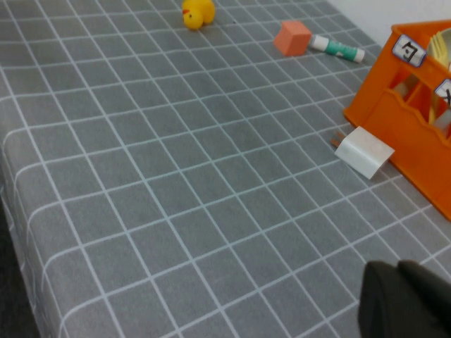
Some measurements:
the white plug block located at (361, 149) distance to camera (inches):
19.8
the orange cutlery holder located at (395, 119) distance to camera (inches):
20.3
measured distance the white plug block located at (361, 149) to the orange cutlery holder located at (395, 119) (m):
0.060
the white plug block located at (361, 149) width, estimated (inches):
2.1
